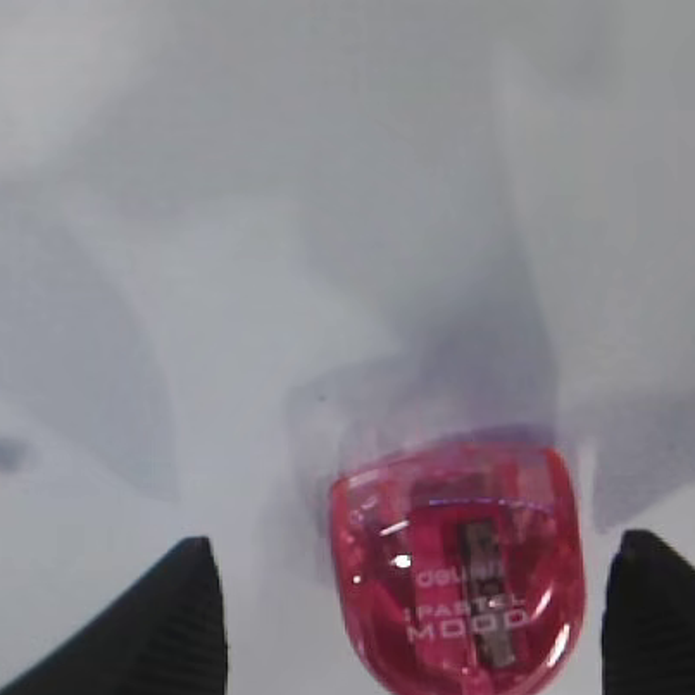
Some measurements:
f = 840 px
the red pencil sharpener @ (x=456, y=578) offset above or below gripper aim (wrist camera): down by 0.003 meters
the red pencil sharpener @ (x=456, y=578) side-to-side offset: right by 0.006 meters
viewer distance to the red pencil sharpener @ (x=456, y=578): 0.122 meters
